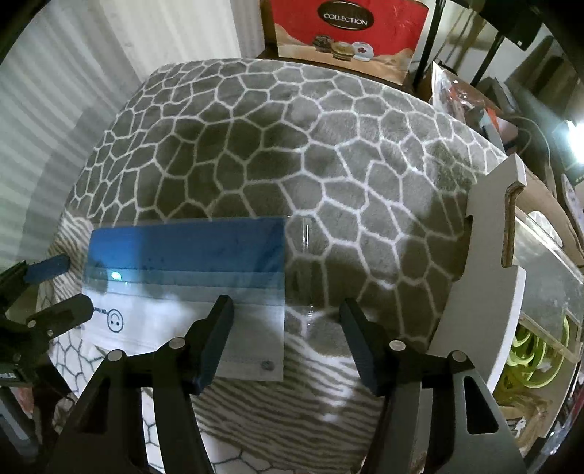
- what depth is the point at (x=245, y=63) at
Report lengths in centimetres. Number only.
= 17.9
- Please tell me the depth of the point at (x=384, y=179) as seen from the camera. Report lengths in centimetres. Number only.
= 13.9
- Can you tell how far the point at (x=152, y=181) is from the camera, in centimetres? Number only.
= 15.2
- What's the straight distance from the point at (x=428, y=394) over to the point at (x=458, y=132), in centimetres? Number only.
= 21.6
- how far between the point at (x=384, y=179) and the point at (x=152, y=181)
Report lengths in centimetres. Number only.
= 17.4
